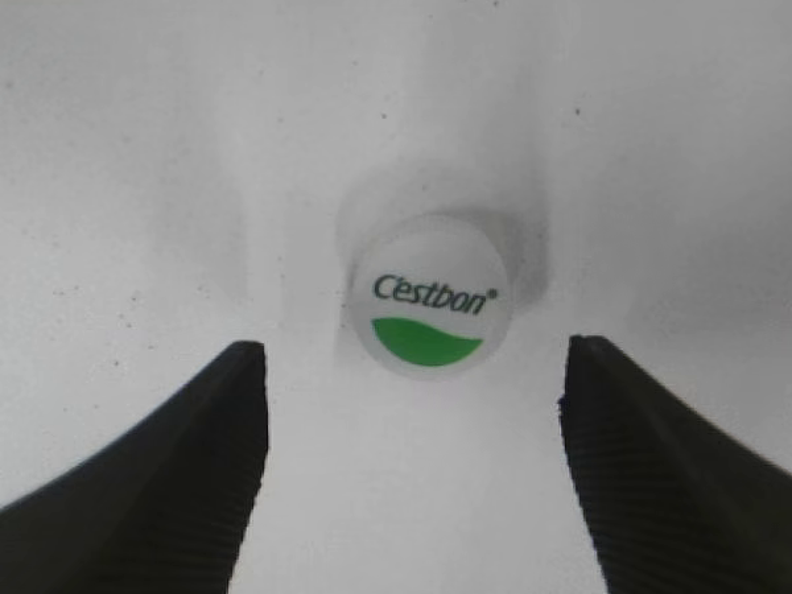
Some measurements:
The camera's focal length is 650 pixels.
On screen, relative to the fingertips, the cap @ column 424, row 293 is higher.
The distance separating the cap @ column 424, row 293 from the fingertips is 2.0cm.
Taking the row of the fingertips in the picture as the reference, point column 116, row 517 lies below it.
